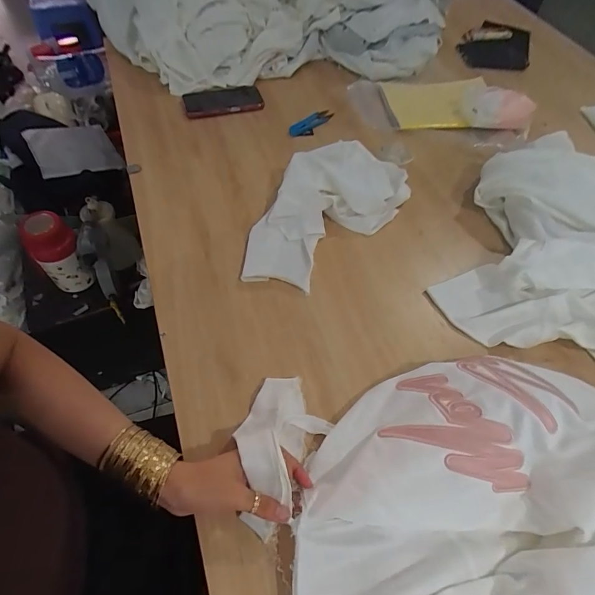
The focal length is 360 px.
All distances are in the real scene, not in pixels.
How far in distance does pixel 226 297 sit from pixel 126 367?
2.790ft

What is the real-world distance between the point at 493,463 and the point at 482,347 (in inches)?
6.93

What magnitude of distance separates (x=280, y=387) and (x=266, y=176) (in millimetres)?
404

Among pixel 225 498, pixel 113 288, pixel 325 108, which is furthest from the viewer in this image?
pixel 113 288

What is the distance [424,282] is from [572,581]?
0.371 m

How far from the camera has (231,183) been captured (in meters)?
0.698

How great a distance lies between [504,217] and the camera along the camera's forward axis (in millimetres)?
619

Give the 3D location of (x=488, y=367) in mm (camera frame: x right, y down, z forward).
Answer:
(232, 85, 442)

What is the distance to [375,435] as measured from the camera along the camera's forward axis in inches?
16.41

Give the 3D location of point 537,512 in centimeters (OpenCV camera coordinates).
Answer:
(23.8, 21.4, 36.2)

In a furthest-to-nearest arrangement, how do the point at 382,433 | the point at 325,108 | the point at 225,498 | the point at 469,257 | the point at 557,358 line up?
1. the point at 325,108
2. the point at 469,257
3. the point at 557,358
4. the point at 382,433
5. the point at 225,498

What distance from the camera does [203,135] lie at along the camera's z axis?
0.781m

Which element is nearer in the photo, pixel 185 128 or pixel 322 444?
pixel 322 444

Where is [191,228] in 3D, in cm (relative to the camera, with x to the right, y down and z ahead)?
(-17.3, -11.3, 59.7)

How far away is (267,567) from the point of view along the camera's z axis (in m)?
0.364

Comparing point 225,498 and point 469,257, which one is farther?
point 469,257

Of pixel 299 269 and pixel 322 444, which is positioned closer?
pixel 322 444

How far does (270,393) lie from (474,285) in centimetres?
34.8

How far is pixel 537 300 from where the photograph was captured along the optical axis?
0.511 m

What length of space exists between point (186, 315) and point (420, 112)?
27.22 inches

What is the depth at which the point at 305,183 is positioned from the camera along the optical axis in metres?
0.582

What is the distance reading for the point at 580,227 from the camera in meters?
0.569

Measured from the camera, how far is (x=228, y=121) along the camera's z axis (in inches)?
30.13
